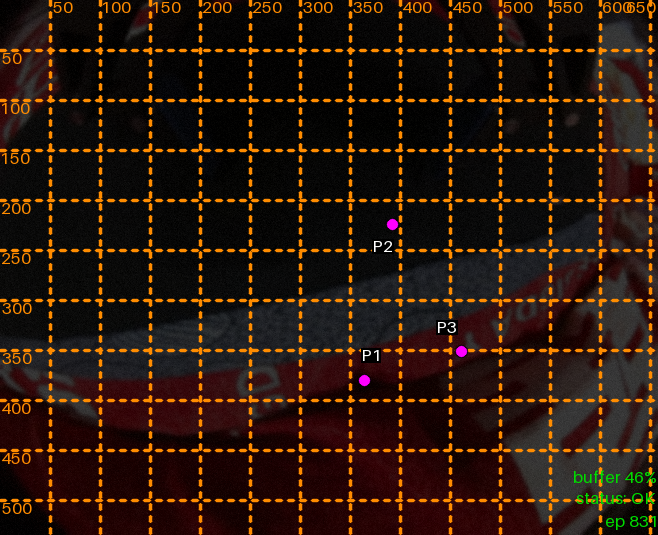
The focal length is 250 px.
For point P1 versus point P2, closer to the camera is point P2.
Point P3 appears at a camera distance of 18cm.
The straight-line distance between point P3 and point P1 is 9cm.
